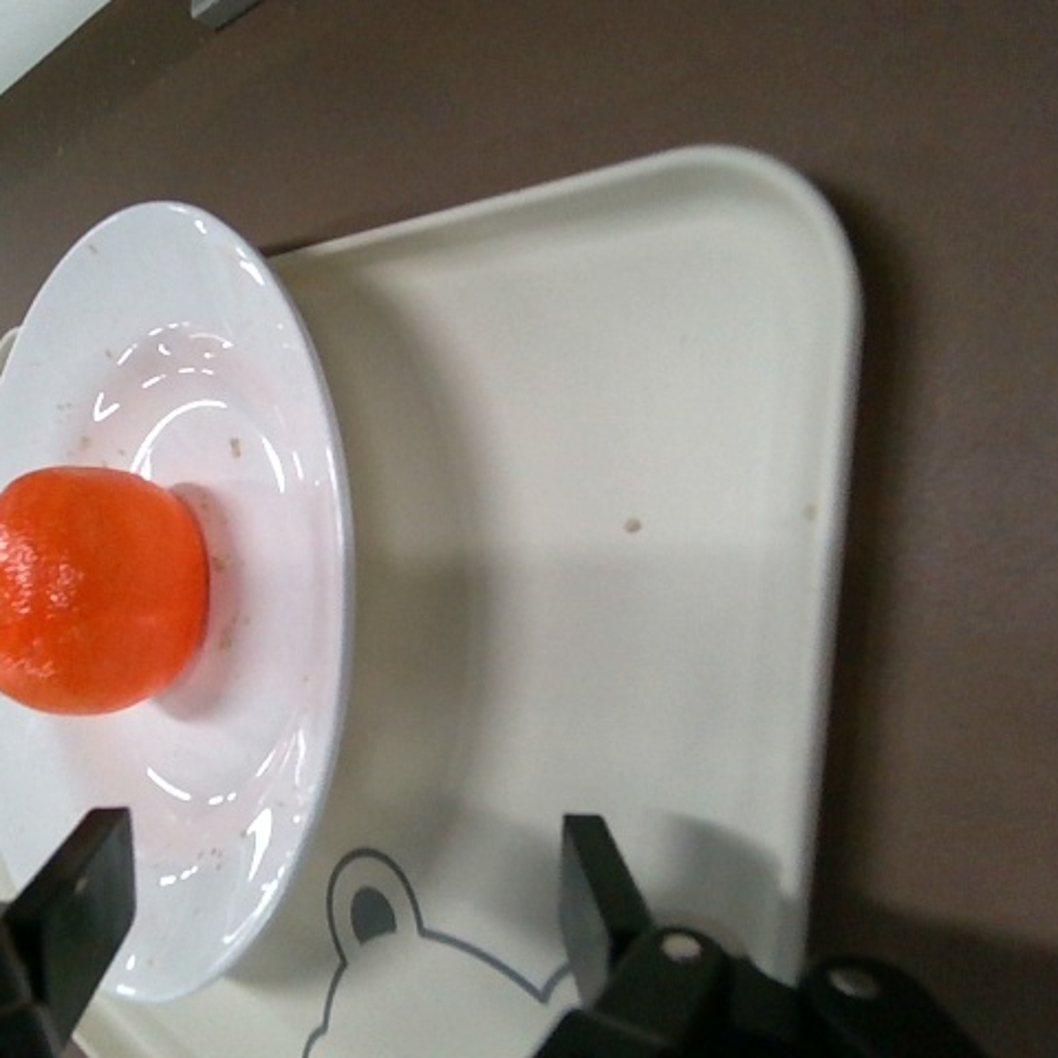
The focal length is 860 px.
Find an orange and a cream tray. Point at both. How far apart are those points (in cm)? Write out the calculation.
Orange: pixel (84, 589), depth ~ 22.6 cm
Cream tray: pixel (624, 441), depth ~ 16.9 cm
Difference in the image plane ~ 13.3 cm
Depth difference = 22.6 - 16.9 = 5.7 cm
Total distance = sqrt(difference in the image plane**2 + depth difference**2) = sqrt(13.3**2 + 5.7**2) = 14.5 cm
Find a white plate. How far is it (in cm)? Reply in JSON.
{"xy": [173, 373], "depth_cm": 26.5}
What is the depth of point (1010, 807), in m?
0.126
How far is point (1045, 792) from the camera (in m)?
0.124
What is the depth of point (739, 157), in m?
0.155
